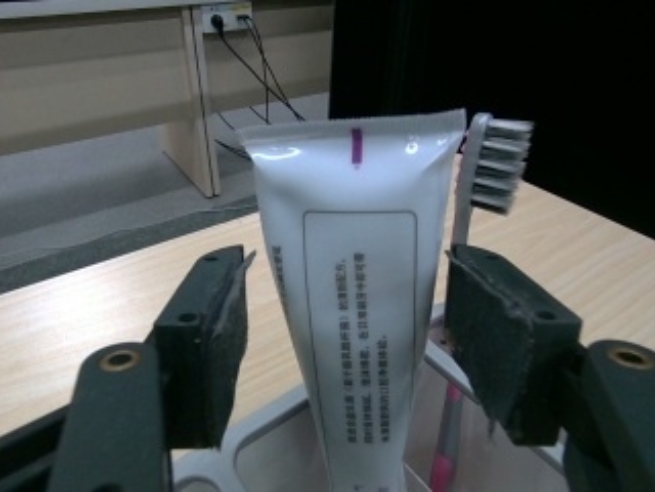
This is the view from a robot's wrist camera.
- Give an estimate of the distance between the pink toothbrush near (492, 162) and the spot at (189, 363). Reply in plain English.
- Straight-line distance, the pink toothbrush near (492, 162) to the spot at (189, 363): 0.104 meters.
- What is the depth value of the spot at (27, 121)? Use a full sentence.
- The distance between the lens and the spot at (27, 121) is 1.231 meters.
- Let me know how far beyond the spot at (398, 411) the pink toothbrush near (492, 162) sits along the viewing direction. Use a full sentence.
- The front-to-back separation from the spot at (398, 411) back to the pink toothbrush near (492, 162) is 0.035 meters.
- Checking: how far is the spot at (189, 363) from my camera right now? Use a full sentence.
- The estimated depth of the spot at (189, 363) from the camera is 0.070 meters.
